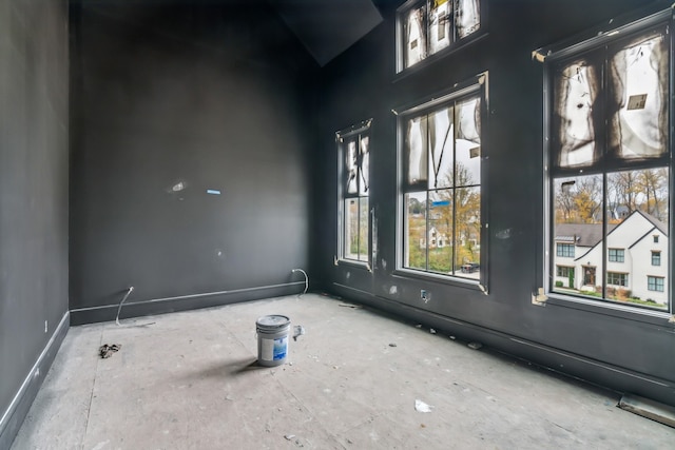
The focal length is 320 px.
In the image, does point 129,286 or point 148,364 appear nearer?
point 148,364

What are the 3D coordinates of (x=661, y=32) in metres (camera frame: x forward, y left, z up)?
(2.15, -2.17, 1.29)

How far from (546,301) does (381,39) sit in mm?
3661

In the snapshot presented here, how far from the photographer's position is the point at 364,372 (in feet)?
8.43

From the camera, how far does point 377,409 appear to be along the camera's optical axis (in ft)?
6.75

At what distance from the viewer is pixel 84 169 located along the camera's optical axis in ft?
12.1

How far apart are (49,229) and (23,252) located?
2.71ft

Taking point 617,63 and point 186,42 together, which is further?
point 186,42

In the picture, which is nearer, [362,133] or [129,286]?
[129,286]

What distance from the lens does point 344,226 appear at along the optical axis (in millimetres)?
5090

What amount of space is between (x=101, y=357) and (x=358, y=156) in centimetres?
382

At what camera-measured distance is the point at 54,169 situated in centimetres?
294

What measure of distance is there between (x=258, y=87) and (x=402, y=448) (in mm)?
4823

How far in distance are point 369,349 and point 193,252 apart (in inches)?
108

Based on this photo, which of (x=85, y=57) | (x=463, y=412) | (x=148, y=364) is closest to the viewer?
(x=463, y=412)

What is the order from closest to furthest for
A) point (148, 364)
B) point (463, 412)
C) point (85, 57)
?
point (463, 412), point (148, 364), point (85, 57)

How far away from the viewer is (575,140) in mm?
2531

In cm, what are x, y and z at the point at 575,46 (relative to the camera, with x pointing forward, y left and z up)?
(248, -184, 138)

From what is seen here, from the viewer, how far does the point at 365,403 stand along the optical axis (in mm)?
2131

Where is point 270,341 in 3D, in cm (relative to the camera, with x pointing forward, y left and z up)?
(262, 55, -95)

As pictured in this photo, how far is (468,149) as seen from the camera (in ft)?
10.9

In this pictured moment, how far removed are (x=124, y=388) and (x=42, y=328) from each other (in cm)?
87

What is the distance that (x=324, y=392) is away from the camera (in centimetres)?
227
